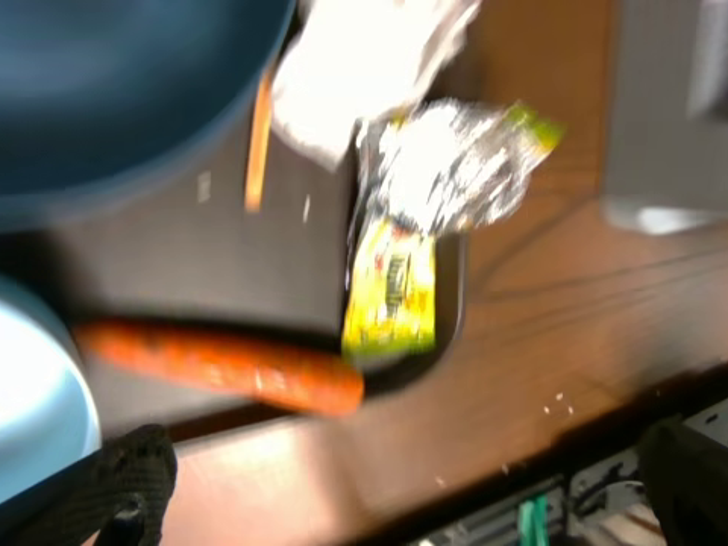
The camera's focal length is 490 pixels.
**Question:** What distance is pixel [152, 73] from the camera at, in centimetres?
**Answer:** 19.9 cm.

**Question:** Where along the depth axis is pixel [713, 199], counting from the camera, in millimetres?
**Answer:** 244 mm.

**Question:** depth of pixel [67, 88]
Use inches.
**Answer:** 7.7 in.

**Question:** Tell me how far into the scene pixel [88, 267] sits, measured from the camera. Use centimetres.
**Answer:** 22.3 cm.

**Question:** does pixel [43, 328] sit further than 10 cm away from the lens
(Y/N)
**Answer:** Y.

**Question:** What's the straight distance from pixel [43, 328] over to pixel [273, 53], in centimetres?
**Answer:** 13.6 cm.

